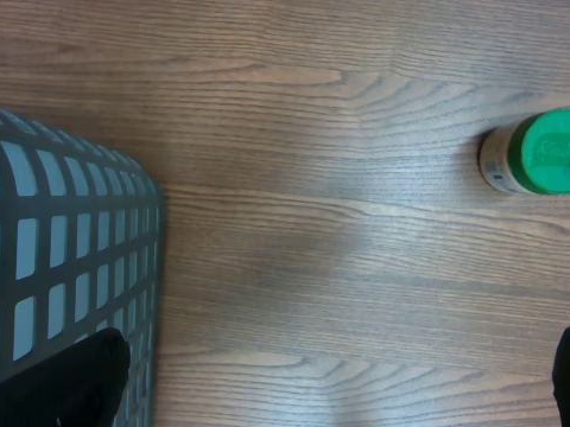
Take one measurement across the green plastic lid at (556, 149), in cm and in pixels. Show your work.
Physical size ~ 6.3 cm
Edges: (556, 110), (556, 193)
Size in the image = 193 - 110 = 83 px
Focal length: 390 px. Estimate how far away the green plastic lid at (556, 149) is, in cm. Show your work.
Distance = focal length * physical size / size in the image = 390 * 6.3 / 83 = 29.6 cm
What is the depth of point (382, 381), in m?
0.40
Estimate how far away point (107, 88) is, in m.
0.37
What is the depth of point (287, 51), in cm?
37.0
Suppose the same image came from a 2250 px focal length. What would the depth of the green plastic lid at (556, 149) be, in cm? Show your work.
Distance = focal length * physical size / size in the image = 2250 * 6.3 / 83 = 170.8 cm
